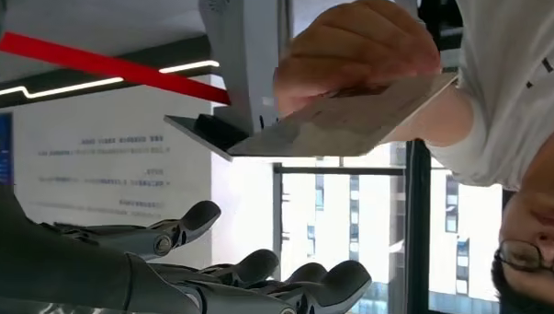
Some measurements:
[request] The surface at (264, 115) — depth, in feet? Digits only.
[reply] 4.3
[request] How far is the surface at (344, 250) from me, looking through this camera, in feet? Digits only.
[reply] 13.0
[request] please estimate depth for the surface at (284, 243)
Use feet. Digits only.
[reply] 14.0
[request] I'd like to know which is nearer the camera: the surface at (381, 247) or the surface at (201, 191).
[reply] surface at (201, 191)
[request] does the surface at (139, 180) exceed 20 ft in distance from the camera
[reply] No.
[request] how far away is the surface at (447, 187) from the camera in this shot
Use feet. Digits only.
[reply] 11.4
